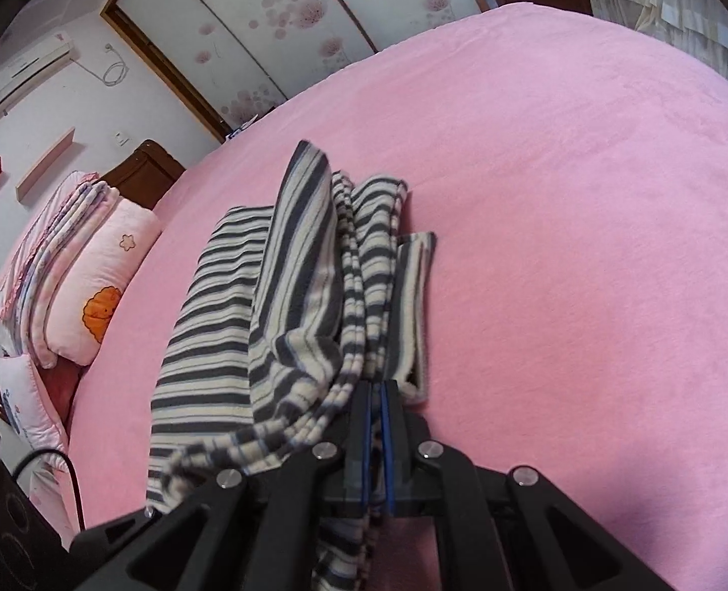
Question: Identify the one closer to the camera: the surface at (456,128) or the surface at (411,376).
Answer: the surface at (411,376)

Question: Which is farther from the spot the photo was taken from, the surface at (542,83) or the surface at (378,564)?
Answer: the surface at (542,83)

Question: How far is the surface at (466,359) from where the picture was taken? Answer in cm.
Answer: 12.9cm

